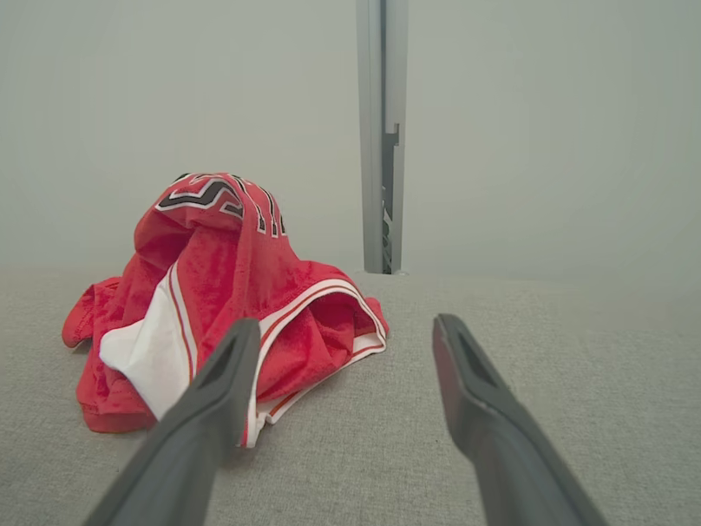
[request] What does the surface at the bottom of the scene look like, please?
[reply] A plain, grey, fabric-like surface.
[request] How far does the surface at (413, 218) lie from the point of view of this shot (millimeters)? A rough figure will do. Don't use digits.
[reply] Seven hundred fifty-three millimetres.
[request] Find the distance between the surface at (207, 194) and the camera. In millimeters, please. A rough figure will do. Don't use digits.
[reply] Two hundred fifty-five millimetres.
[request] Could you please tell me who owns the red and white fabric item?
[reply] The photo can't show that.
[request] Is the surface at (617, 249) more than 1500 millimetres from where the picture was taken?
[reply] No.
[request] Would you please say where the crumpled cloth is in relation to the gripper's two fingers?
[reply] The crumpled cloth is mostly to the left, partly behind the left finger.
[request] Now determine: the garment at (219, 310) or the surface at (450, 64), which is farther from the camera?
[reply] The surface at (450, 64).
